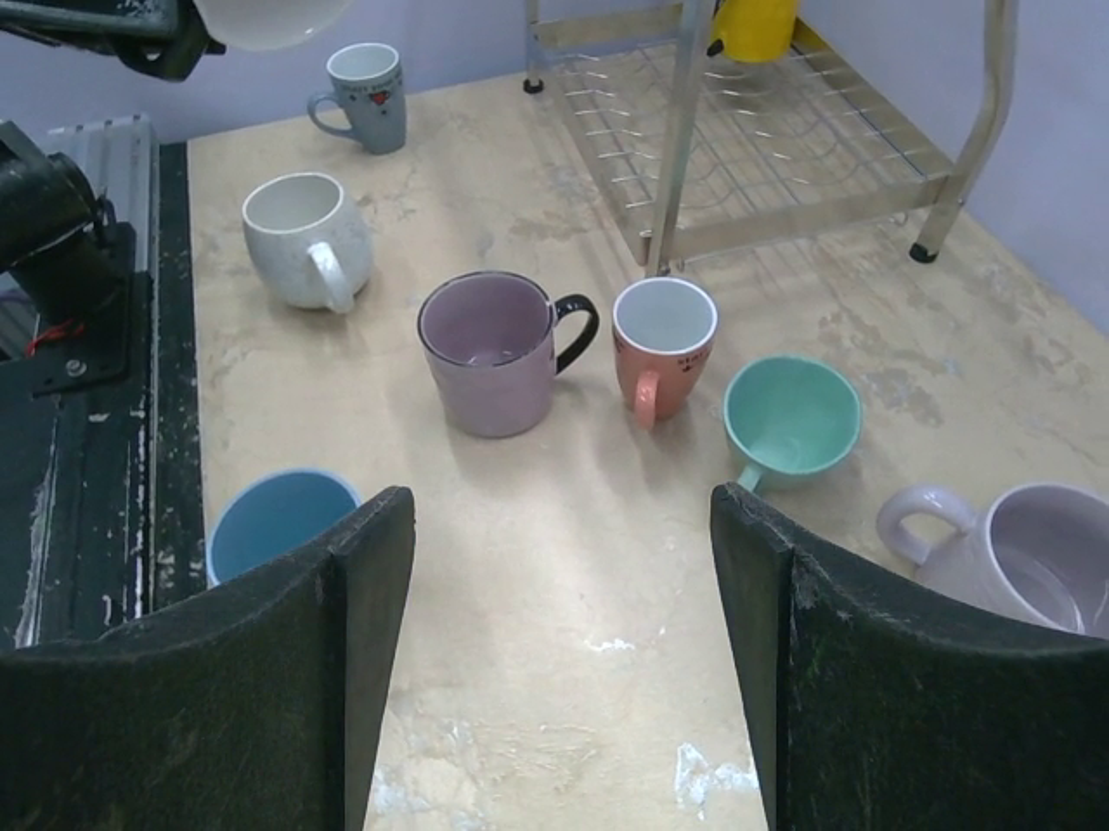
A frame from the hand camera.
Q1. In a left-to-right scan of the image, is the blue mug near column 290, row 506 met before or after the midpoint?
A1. before

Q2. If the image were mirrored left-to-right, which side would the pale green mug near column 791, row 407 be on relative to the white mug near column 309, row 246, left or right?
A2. left

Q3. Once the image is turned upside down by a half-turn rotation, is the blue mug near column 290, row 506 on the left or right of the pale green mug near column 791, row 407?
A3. right

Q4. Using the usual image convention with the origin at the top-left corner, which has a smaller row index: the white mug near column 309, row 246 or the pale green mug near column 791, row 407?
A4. the white mug

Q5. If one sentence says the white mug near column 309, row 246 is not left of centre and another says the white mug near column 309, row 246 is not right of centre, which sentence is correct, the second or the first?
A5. the second

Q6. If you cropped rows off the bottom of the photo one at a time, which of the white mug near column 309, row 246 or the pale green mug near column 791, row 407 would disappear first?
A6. the pale green mug

